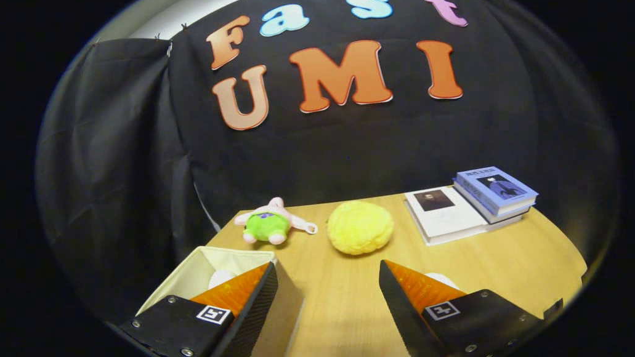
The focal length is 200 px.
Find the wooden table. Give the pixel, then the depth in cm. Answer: (346, 322), 27.1 centimetres
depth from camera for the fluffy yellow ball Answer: Around 42.2 centimetres
